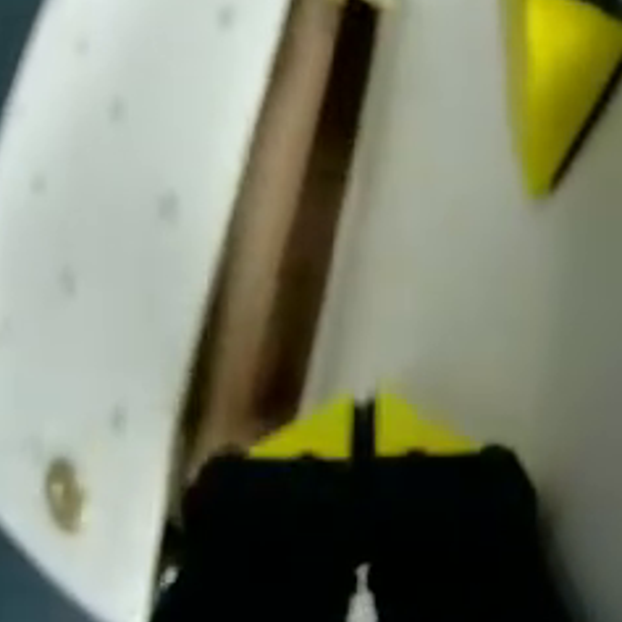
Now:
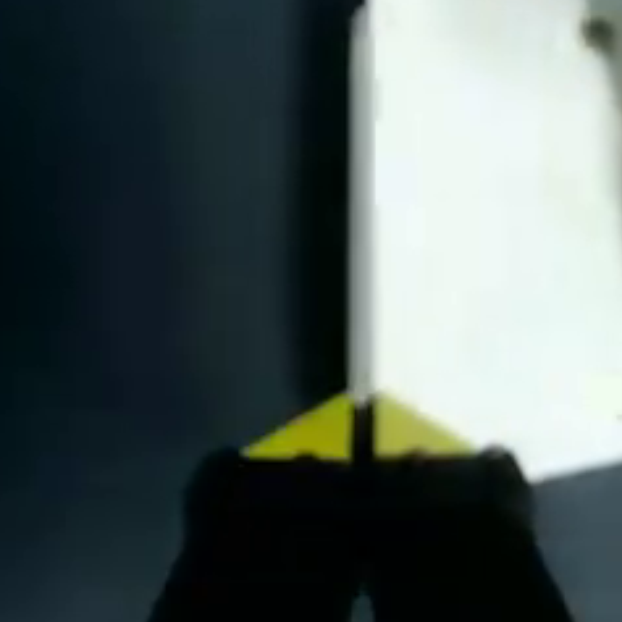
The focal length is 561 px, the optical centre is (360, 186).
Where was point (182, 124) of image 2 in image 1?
out of view
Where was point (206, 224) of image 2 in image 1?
out of view
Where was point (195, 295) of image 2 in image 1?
out of view
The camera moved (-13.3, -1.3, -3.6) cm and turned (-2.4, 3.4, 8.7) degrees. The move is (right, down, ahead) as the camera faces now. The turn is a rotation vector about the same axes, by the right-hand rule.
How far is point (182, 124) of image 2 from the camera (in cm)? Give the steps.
Same point in image 1: out of view, so can't triangulate
Depth ≈ 20.4 cm
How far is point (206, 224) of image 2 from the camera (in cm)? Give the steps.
Same point in image 1: out of view, so can't triangulate
Depth ≈ 20.4 cm
